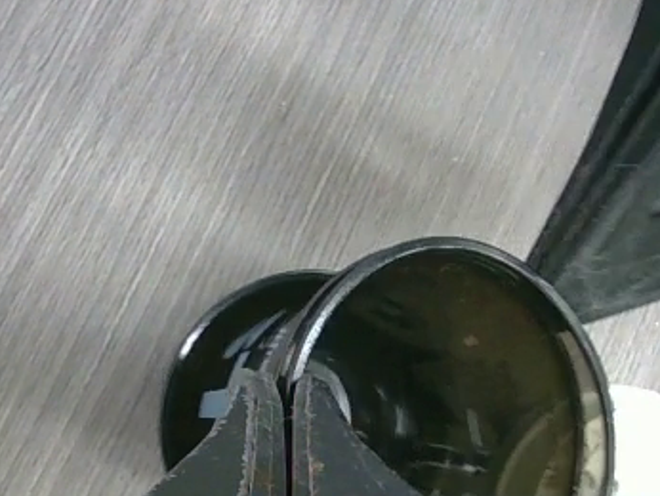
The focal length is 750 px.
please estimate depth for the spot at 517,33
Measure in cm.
about 36.4 cm
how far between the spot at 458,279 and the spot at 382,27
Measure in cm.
about 19.6 cm
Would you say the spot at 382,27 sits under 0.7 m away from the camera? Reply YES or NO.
YES
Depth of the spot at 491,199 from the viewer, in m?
about 0.349 m
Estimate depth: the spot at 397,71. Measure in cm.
about 34.5 cm
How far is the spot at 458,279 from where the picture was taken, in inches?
about 7.2 in
